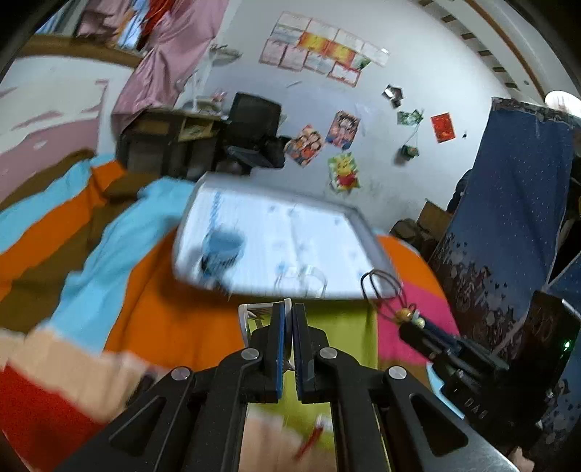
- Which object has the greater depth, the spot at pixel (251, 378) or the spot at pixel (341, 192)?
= spot at pixel (341, 192)
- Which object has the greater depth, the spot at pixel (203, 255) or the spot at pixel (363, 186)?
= spot at pixel (363, 186)
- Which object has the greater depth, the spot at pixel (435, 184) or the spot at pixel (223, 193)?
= spot at pixel (435, 184)
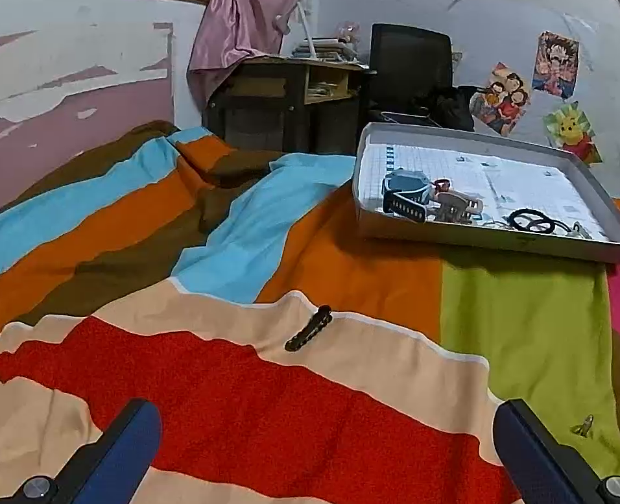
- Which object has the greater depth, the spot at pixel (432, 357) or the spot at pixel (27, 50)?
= spot at pixel (27, 50)
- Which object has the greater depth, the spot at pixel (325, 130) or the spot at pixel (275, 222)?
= spot at pixel (325, 130)
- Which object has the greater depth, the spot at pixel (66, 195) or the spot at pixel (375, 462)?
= spot at pixel (66, 195)
